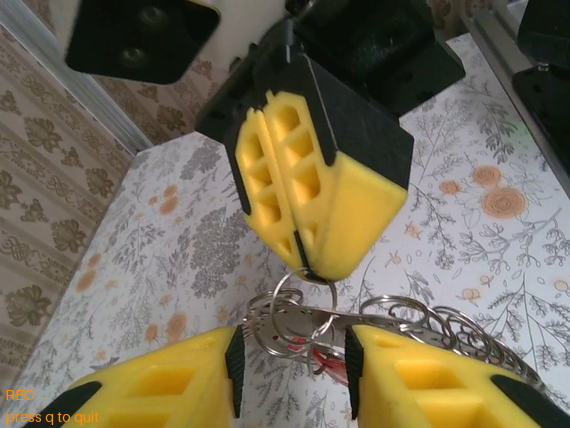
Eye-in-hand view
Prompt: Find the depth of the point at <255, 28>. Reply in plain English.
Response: From the lens, the point at <255, 28> is about 13.8 cm away.

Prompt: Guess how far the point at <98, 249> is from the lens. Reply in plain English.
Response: Along the camera's viewing axis, the point at <98, 249> is 61.5 cm out.

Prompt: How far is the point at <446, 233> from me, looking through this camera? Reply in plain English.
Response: The estimated depth of the point at <446, 233> from the camera is 35.3 cm.

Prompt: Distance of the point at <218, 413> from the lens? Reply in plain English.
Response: The estimated depth of the point at <218, 413> from the camera is 6.6 cm.

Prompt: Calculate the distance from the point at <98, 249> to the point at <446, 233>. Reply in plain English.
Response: Between the point at <98, 249> and the point at <446, 233>, the distance is 56.7 cm.

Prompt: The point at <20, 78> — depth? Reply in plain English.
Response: The camera sees the point at <20, 78> at a depth of 62.9 cm.

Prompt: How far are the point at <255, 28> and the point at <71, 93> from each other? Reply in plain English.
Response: The actual distance between the point at <255, 28> and the point at <71, 93> is close to 75.3 cm.

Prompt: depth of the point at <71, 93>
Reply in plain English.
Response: The point at <71, 93> lies at roughly 72.1 cm from the camera.

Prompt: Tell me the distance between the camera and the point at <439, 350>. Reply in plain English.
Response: Along the camera's viewing axis, the point at <439, 350> is 7.3 cm out.

